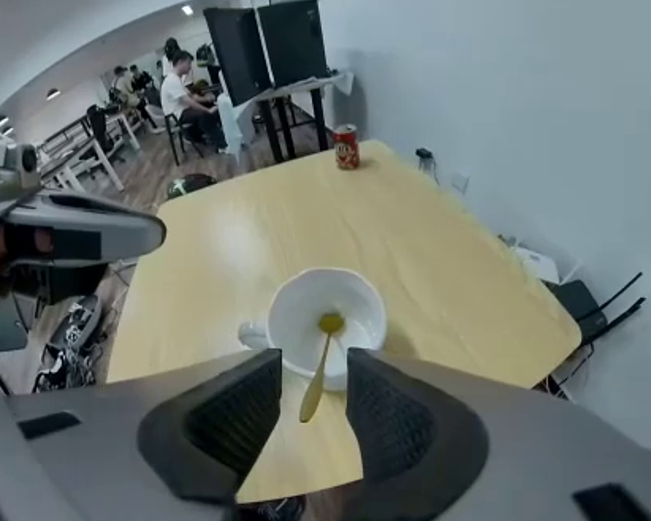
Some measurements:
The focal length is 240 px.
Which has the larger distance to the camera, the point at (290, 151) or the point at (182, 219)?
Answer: The point at (290, 151)
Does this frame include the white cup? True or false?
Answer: True
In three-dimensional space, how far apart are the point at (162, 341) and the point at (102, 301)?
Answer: 172.8 centimeters
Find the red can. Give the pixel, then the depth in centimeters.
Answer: (347, 148), 45.5 centimeters
